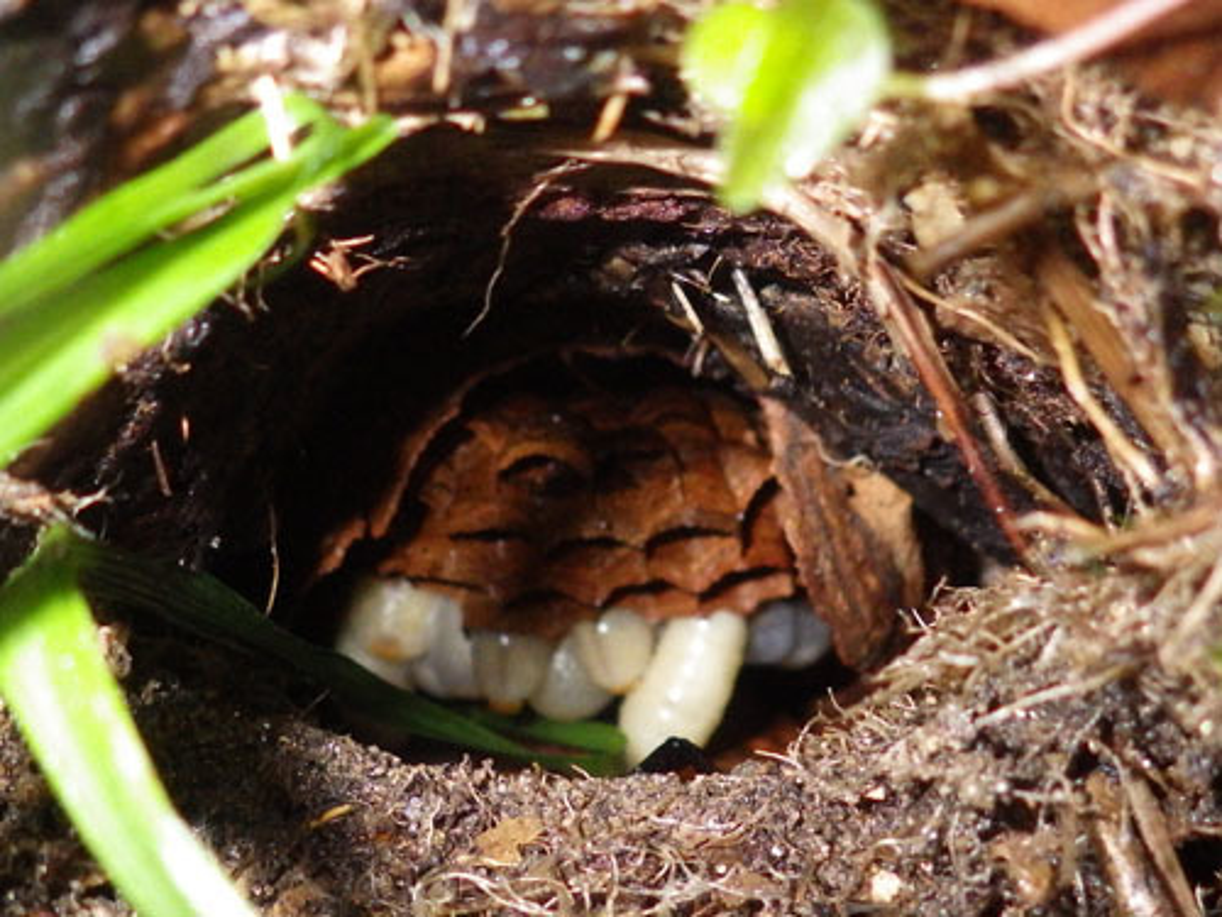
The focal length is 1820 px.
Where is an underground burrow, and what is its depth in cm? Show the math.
Pixel: (558, 446)
Endpoints: (111, 387), (1086, 504)
Span in pixels = sqrt((1086 - 111)^2 + (504 - 387)^2) = 982 px
Real span: about 9.1 cm
Distance from the camera = focal length * real span / span in pixels = 1820 * 9.1 / 982 = 16.9 cm
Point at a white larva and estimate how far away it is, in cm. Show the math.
Pixel: (685, 683)
Endpoints: (629, 761), (736, 615)
Span in pixels = sqrt((736 - 629)^2 + (761 - 615)^2) = 181 px
Real span: about 1.8 cm
Distance from the camera = focal length * real span / span in pixels = 1820 * 1.8 / 181 = 18.1 cm
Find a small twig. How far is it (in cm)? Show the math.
Pixel: (942, 392)
Endpoints: (873, 257), (1030, 561)
Span in pixels = sqrt((1030 - 873)^2 + (561 - 257)^2) = 342 px
Real span: about 2.5 cm
Distance from the camera = focal length * real span / span in pixels = 1820 * 2.5 / 342 = 13.3 cm
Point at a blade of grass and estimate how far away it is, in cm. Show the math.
Pixel: (321, 663)
Endpoints: (76, 556), (614, 771)
Span in pixels = sqrt((614 - 76)^2 + (771 - 556)^2) = 579 px
Real span: about 4.5 cm
Distance from the camera = focal length * real span / span in pixels = 1820 * 4.5 / 579 = 14.1 cm
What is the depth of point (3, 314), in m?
0.112
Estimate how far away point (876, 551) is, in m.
0.171
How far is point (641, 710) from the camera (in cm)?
18.2
